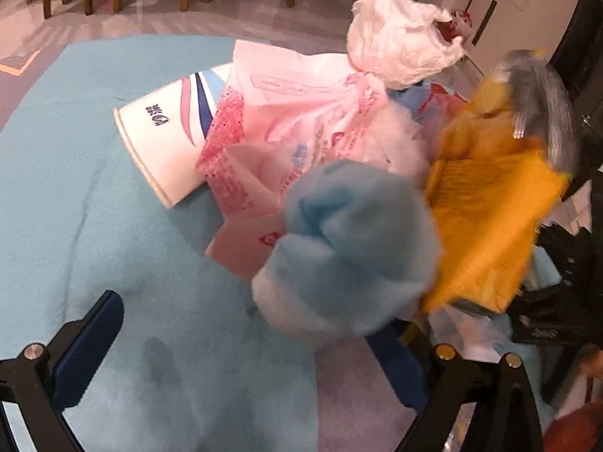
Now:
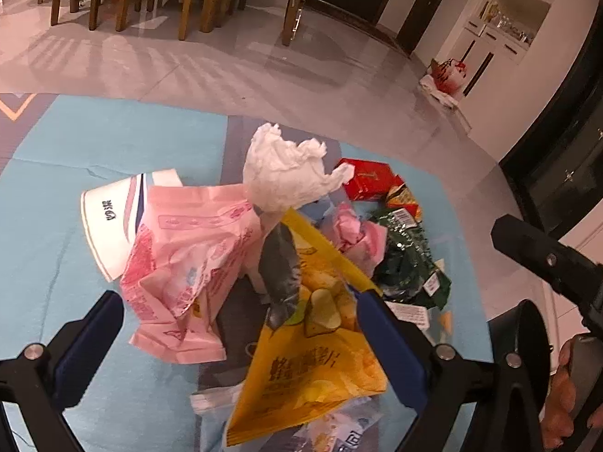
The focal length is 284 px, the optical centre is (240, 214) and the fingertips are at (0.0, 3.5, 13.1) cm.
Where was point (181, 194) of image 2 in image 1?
[277, 55]
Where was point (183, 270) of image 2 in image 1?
[287, 149]
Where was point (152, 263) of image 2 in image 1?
[242, 139]
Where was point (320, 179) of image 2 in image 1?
[440, 48]
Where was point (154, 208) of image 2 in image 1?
[244, 67]
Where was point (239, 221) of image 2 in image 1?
[357, 86]
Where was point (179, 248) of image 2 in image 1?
[281, 119]
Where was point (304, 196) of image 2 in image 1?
[427, 64]
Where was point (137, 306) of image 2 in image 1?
[221, 185]
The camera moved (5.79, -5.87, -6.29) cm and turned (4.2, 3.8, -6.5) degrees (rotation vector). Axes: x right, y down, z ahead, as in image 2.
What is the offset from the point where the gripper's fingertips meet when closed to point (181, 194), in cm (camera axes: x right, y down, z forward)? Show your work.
Same point in image 1: (277, 55)
Lens distortion: too large to triangulate
Depth ≈ 18.8 cm
Right of the camera = (x - centre x) * depth / focal length = (181 - 240) * 18.8 / 284 = -3.9 cm
Down from the camera = (y - centre y) * depth / focal length = (194 - 214) * 18.8 / 284 = -1.3 cm
From the fingertips = (right, down, depth) - fingertips = (-3.9, -1.3, 18.8) - (0.0, 3.5, 13.1) = (-3.9, -4.8, 5.7) cm
If I closed now, would that point be between the fingertips? no
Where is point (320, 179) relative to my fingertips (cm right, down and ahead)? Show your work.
Same point in image 1: (440, 48)
Lens distortion: too large to triangulate
Depth ≈ 17.8 cm
Right of the camera ≈ 5.2 cm
Down from the camera ≈ -2.3 cm
From the fingertips = (right, down, depth) - fingertips = (5.2, -2.3, 17.8) - (0.0, 3.5, 13.1) = (5.2, -5.8, 4.7) cm
If I closed now, would that point be between the fingertips? no
